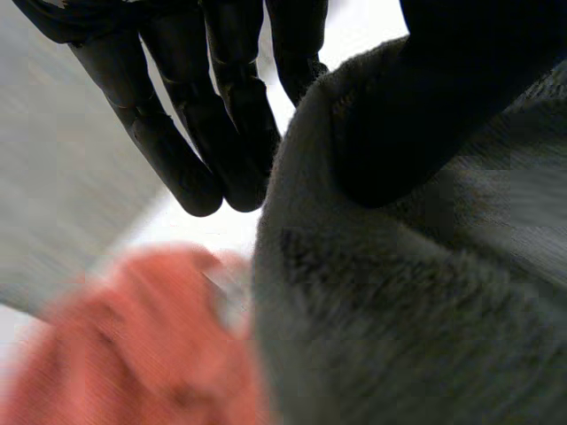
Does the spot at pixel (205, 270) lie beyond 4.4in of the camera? Yes
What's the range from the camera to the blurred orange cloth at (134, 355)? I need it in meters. 0.217m
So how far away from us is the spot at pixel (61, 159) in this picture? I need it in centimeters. 49.5cm
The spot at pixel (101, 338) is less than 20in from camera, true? Yes
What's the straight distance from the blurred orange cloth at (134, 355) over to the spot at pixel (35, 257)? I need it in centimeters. 41.6cm
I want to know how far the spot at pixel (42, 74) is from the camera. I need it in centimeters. 45.2cm
